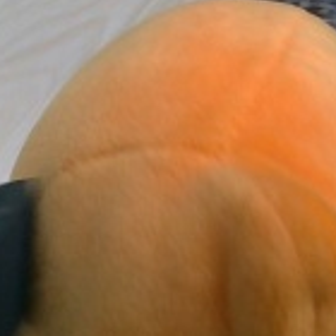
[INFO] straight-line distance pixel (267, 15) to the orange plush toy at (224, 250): 45 mm
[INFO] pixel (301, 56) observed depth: 89 mm
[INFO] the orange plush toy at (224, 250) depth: 78 mm
